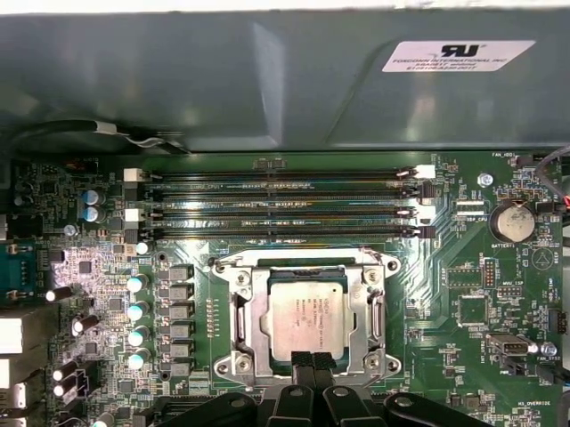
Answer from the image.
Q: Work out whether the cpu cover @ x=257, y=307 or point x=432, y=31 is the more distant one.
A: the cpu cover @ x=257, y=307
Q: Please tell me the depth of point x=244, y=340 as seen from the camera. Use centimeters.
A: 18.8 cm
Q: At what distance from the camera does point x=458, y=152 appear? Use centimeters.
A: 19.3 cm
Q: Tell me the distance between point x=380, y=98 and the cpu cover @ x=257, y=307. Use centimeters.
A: 12.1 cm
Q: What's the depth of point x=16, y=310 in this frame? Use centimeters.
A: 17.6 cm
